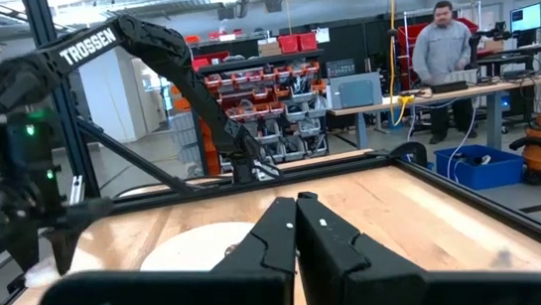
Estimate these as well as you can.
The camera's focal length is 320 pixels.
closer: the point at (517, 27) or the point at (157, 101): The point at (517, 27)
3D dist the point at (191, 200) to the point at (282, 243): 686 millimetres
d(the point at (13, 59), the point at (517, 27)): 4694 millimetres
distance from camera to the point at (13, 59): 359 millimetres
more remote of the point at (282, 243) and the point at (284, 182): The point at (284, 182)
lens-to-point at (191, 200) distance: 725 millimetres
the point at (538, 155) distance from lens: 2291 millimetres
